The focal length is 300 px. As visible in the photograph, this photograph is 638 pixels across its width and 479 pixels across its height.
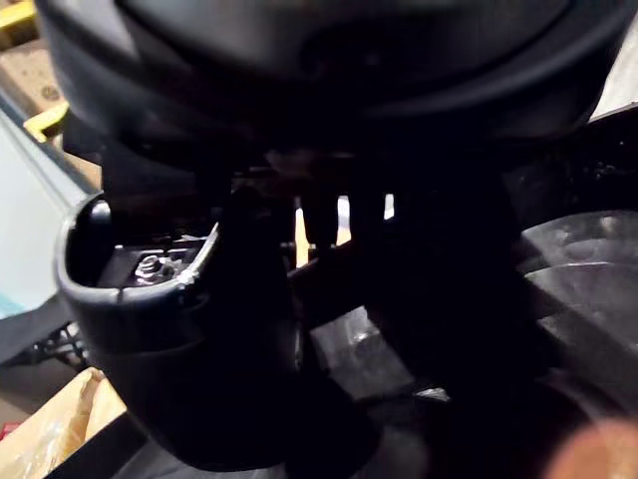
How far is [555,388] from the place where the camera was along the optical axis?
0.299ft

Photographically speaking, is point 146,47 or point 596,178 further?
point 596,178

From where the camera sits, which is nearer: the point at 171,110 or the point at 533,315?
the point at 171,110

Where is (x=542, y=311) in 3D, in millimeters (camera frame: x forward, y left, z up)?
(110, -79, -25)

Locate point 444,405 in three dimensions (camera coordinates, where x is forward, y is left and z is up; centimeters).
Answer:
(10.0, -3.9, -5.3)

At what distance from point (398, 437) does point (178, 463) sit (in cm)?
10.4

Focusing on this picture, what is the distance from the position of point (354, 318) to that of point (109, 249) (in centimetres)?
8.5

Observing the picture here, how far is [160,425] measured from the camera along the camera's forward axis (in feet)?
0.192

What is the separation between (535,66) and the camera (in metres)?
0.052

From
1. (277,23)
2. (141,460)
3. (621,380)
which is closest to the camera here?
(277,23)

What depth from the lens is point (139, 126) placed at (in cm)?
5.3

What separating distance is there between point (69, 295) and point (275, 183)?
0.140 ft

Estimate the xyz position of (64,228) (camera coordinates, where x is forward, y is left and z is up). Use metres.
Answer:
(0.065, 0.057, 0.003)

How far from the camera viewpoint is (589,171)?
113mm

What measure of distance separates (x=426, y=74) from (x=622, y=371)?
111mm

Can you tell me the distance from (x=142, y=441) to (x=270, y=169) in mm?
160

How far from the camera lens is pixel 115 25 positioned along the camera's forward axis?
4.5 cm

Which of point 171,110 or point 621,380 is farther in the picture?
point 621,380

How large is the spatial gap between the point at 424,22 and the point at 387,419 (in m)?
0.112

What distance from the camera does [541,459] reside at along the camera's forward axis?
3.11 inches

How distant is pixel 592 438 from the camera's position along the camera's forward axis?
0.262 ft

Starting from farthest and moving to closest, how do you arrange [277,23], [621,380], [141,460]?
[141,460], [621,380], [277,23]

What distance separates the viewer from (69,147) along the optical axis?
2.48 inches
